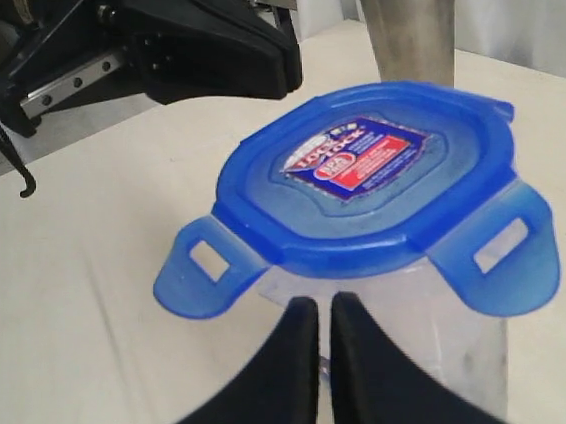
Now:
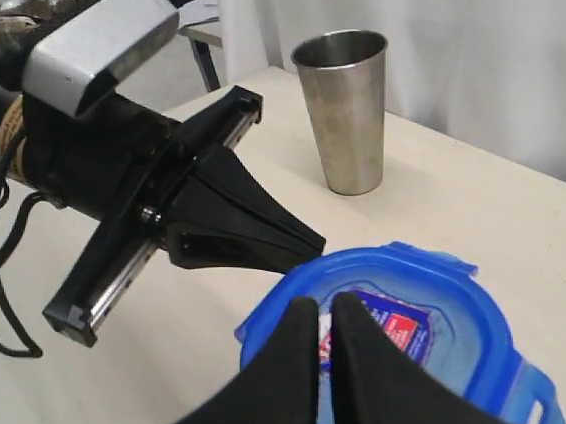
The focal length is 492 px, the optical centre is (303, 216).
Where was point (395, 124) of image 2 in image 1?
[470, 60]
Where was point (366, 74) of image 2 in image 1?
out of view
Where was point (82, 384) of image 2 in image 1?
[143, 296]
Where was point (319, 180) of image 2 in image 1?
hidden
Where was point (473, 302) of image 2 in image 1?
[481, 123]
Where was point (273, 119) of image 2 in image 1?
[343, 66]
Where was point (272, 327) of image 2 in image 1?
[262, 155]
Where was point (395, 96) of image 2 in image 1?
[472, 34]
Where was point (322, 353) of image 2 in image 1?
[306, 171]
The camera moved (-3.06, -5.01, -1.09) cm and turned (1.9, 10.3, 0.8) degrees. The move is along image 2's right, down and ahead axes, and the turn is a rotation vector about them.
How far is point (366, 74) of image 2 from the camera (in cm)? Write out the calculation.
In image 1: out of view, so can't triangulate
Estimated depth ≈ 45.2 cm
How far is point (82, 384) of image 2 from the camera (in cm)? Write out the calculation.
In image 1: (143, 296)
Lens distortion: small
Without the rotation = (143, 296) rotated by (-1.9, -10.3, -0.8) degrees = (38, 323)
Parallax in y = 323 - 384 = -61 px
Pixels from centre = 323 - 216 = 107 px
Depth = (focal length * move down - pixels from centre * move ahead) / parallax = (492 * (-5.01) - 107 * (-1.09)) / (-61) = (-2464.92 - (-116.63)) / (-61) = -2348.29 / (-61) = 38.5 cm
